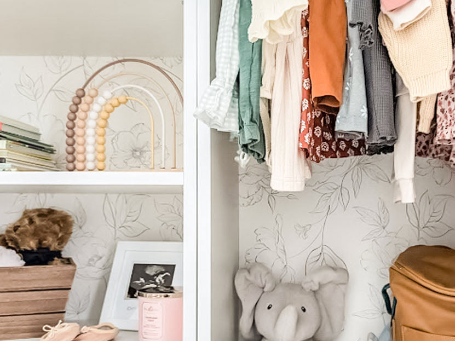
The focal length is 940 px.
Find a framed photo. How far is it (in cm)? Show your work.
Location: (139, 278)
Edge pixels: (102, 322), (169, 243)
Size in the image = √((169 − 102)² + (322 − 243)²) = 104 px
Physical size ≈ 20.9 cm
Distance from the camera = focal length × physical size ÷ size in the image = 940 × 20.9 ÷ 104 = 188.9 cm
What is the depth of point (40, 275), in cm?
172.0
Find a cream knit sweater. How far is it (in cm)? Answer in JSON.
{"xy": [426, 32], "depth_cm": 149.4}
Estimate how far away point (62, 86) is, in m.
1.974
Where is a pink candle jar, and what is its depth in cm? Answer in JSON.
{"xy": [160, 319], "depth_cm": 165.9}
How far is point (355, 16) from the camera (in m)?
1.520
